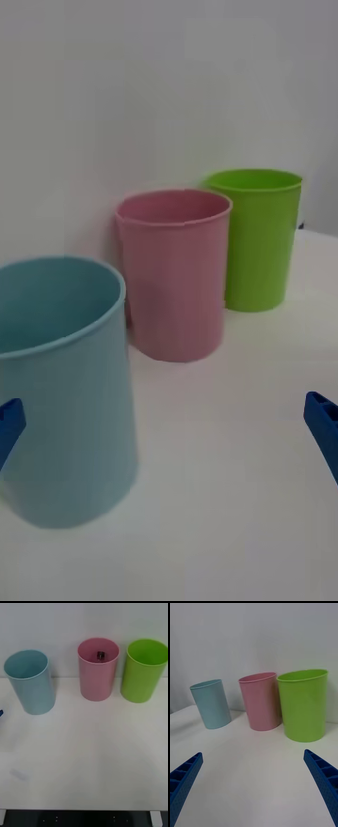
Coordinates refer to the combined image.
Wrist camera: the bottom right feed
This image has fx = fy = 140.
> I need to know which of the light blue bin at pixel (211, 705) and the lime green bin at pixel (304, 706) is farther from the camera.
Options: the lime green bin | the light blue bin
the light blue bin
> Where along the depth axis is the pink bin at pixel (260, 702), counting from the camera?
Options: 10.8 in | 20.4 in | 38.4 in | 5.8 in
20.4 in
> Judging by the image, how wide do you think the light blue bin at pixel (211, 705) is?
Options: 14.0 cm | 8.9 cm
14.0 cm
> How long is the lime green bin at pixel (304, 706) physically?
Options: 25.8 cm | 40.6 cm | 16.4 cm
25.8 cm
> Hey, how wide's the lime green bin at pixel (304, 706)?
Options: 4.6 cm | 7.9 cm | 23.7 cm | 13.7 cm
13.7 cm
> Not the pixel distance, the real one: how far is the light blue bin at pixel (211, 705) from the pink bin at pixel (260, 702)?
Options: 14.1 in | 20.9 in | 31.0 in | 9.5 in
9.5 in
